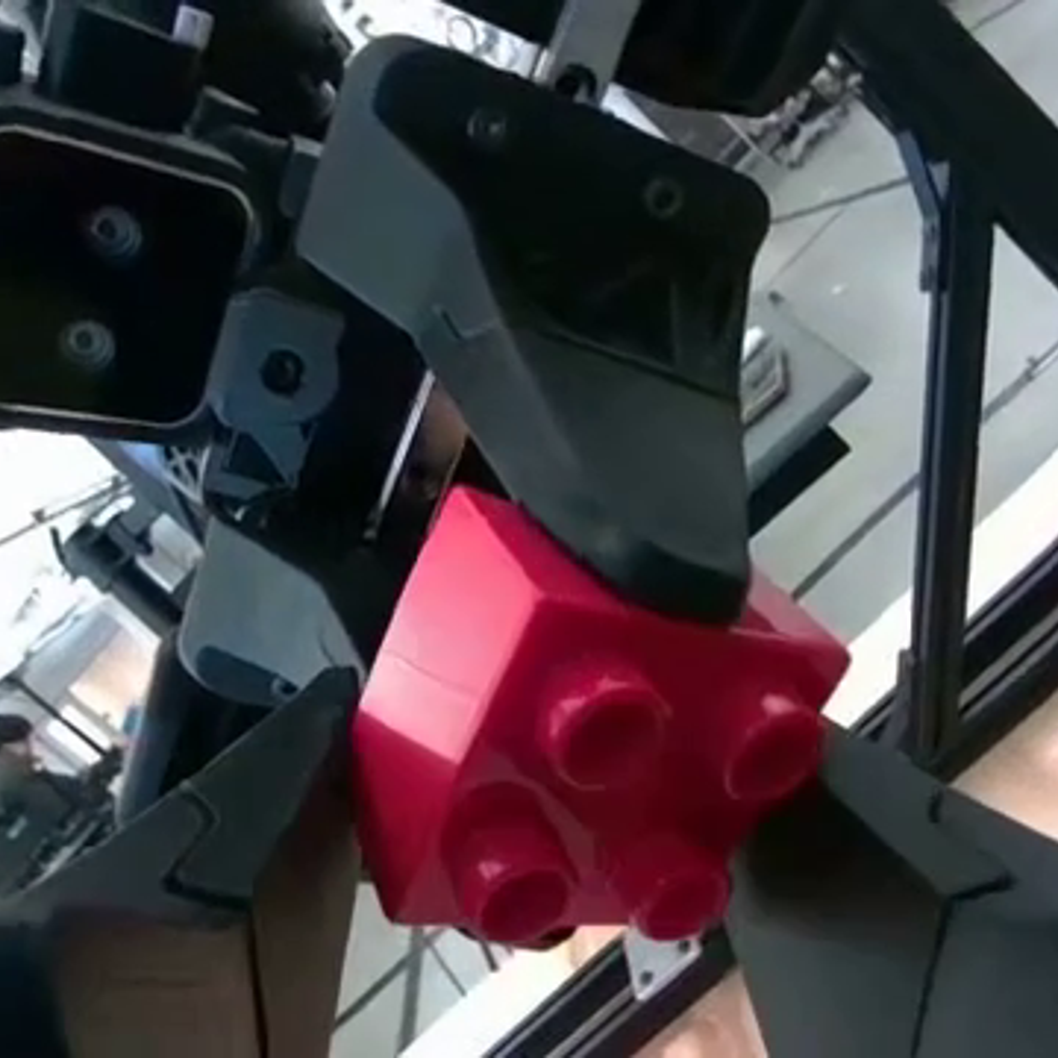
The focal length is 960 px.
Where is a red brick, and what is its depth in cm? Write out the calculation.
Location: (380, 794)
Edge pixels: (369, 681), (762, 815)
Size in the image = sqrt((762 - 369)**2 + (815 - 681)**2) = 415 px
Actual size ~ 3.7 cm
Distance from the camera = focal length * actual size / size in the image = 960 * 3.7 / 415 = 8.6 cm
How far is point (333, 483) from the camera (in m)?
0.157
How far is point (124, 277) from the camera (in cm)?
14.8
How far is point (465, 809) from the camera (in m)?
0.077
